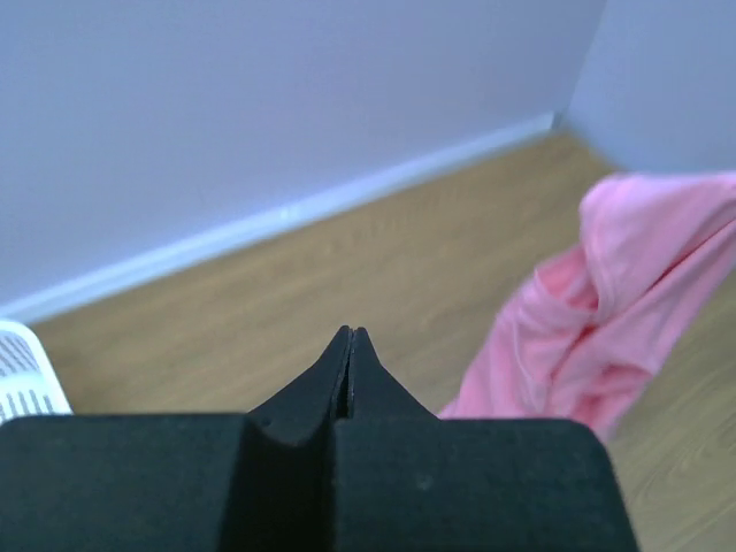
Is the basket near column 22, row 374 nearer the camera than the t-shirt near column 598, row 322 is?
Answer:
no
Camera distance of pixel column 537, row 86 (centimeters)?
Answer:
76.0 centimeters
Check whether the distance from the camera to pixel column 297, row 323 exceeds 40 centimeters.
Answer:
yes
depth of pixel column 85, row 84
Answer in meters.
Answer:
0.444 meters
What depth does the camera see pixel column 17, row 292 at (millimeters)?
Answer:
577 millimeters
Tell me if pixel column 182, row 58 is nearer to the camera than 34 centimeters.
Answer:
no
